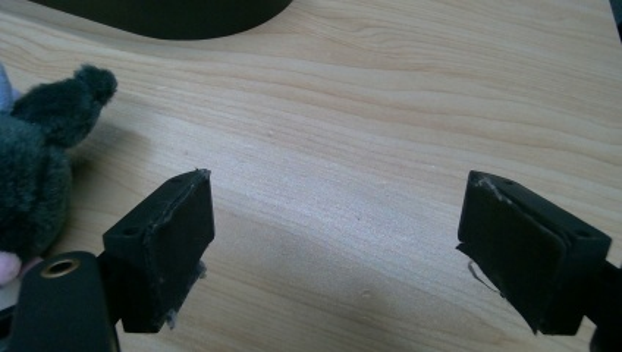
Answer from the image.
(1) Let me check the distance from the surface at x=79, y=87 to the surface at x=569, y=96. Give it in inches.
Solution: about 10.1 inches
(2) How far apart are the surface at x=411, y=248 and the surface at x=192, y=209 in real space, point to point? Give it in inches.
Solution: about 3.7 inches
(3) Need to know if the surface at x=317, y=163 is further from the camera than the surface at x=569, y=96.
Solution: no
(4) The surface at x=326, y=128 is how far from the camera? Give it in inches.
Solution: about 6.4 inches
